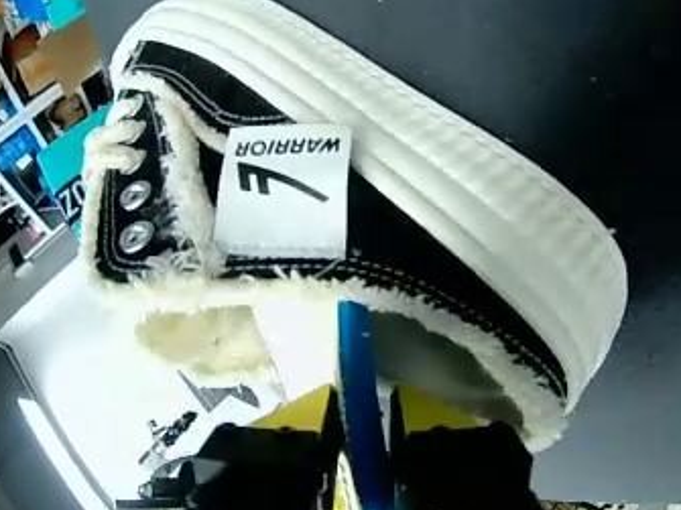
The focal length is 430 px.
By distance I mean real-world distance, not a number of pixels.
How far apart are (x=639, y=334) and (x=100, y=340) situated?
12.138ft

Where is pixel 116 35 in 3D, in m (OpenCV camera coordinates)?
(-0.217, -0.204, 0.328)

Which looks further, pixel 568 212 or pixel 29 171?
pixel 29 171

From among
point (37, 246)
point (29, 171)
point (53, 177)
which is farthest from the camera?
point (37, 246)

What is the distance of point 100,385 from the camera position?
2964 mm

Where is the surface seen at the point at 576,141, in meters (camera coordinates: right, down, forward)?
(0.055, -0.026, 0.086)

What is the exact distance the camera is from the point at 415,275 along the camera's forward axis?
3.71 inches

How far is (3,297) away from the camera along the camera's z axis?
2.761 metres

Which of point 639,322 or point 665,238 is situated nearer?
point 665,238

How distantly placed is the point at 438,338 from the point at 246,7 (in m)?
0.128

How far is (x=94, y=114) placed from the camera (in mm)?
492

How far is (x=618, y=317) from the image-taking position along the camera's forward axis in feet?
0.315

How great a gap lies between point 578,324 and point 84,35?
1804mm

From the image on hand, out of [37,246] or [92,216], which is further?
[37,246]

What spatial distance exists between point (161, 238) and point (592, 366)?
117 millimetres

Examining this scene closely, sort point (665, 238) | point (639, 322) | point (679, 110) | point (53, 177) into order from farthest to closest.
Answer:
1. point (53, 177)
2. point (639, 322)
3. point (665, 238)
4. point (679, 110)

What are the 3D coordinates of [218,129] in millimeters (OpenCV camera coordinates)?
(-38, -38, 123)

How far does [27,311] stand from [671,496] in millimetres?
3927

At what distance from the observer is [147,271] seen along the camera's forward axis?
0.099 meters

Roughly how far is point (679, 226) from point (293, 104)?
10.6 cm

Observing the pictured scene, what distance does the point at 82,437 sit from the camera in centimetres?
271.1

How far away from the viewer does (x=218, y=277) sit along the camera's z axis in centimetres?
9.9

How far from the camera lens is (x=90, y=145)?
5.38 inches
